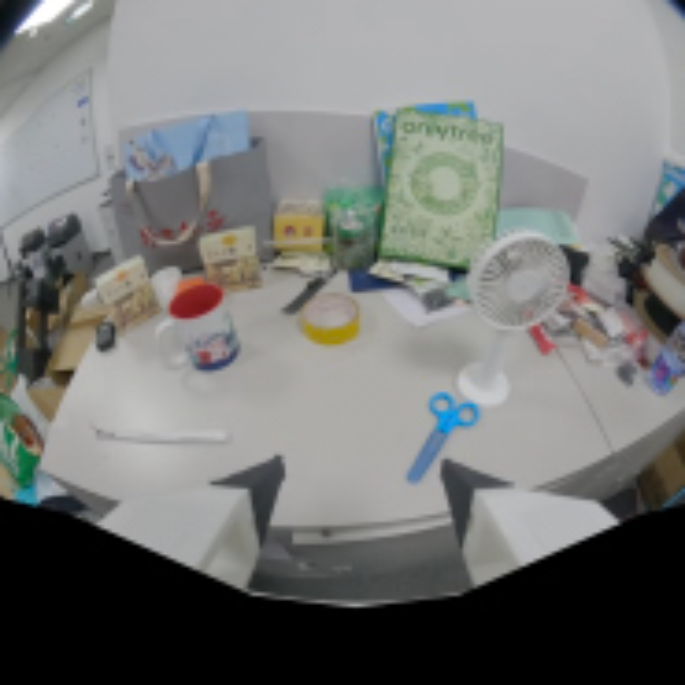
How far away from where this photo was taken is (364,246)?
0.56 m

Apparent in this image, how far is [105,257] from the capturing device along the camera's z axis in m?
2.64

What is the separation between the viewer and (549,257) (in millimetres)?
248

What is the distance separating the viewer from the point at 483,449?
0.32 m

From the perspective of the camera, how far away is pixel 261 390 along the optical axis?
0.40 metres

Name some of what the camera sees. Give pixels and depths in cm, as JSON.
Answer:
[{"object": "yellow tape roll", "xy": [331, 320], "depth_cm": 44.8}, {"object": "white table", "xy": [294, 409], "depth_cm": 37.8}, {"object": "red-and-white mug", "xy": [198, 331], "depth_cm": 37.4}, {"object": "white desk fan", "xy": [505, 298], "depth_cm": 28.5}, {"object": "white straw", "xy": [161, 435], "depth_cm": 33.6}, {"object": "green package", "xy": [438, 190], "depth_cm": 50.9}]

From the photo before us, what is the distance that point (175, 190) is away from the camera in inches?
17.59

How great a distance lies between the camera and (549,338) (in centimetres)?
42.1

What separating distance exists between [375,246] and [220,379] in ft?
1.19

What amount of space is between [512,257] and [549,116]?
1.956ft

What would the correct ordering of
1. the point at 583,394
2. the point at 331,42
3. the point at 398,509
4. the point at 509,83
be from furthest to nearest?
1. the point at 509,83
2. the point at 331,42
3. the point at 583,394
4. the point at 398,509

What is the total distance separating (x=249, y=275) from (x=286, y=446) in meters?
0.32

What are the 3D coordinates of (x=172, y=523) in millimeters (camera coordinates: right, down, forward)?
(-51, 55, 75)

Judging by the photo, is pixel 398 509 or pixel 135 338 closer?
pixel 398 509

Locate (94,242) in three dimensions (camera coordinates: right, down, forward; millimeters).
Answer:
(-2605, -966, 2489)

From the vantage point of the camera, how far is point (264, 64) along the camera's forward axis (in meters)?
0.44

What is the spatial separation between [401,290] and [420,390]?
8.61 inches

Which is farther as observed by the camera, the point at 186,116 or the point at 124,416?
the point at 186,116
